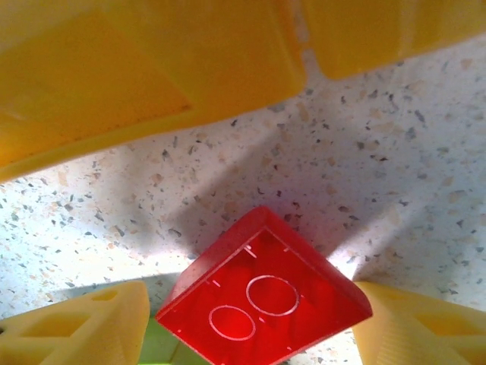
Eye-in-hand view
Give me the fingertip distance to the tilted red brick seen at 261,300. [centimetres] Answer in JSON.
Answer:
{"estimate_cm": 2.2}
